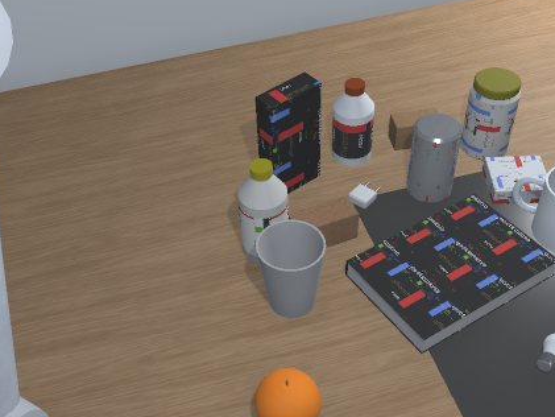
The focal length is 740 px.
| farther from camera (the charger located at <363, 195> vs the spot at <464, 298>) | the charger located at <363, 195> |
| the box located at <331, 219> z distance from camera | 41 inches |
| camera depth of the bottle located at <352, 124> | 44 inches |
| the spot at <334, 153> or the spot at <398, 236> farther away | the spot at <334, 153> |
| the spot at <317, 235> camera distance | 37 inches |
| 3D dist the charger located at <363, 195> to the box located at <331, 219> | 4 inches |
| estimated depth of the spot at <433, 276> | 39 inches |
